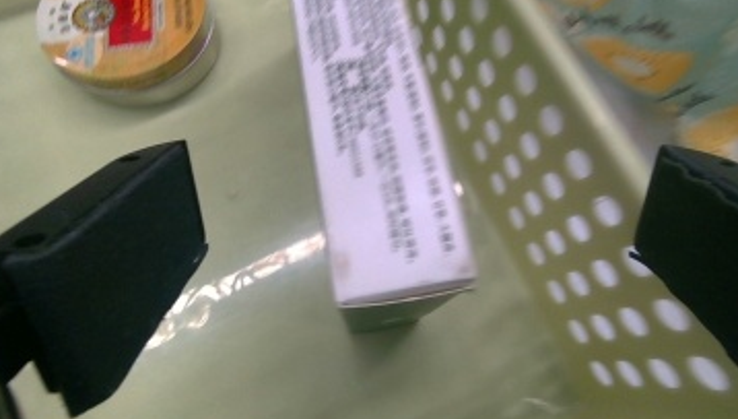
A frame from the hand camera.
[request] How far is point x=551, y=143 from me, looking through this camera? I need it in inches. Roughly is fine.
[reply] I'd say 5 in.
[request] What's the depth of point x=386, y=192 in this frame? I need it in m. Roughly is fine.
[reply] The depth is 0.09 m.
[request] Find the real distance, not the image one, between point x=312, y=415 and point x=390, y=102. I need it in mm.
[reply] Close to 121 mm.
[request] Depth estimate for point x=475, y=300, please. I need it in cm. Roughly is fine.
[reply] It's about 18 cm away.
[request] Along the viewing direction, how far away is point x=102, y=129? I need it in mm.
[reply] Around 200 mm.
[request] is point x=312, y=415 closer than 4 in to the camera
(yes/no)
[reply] no
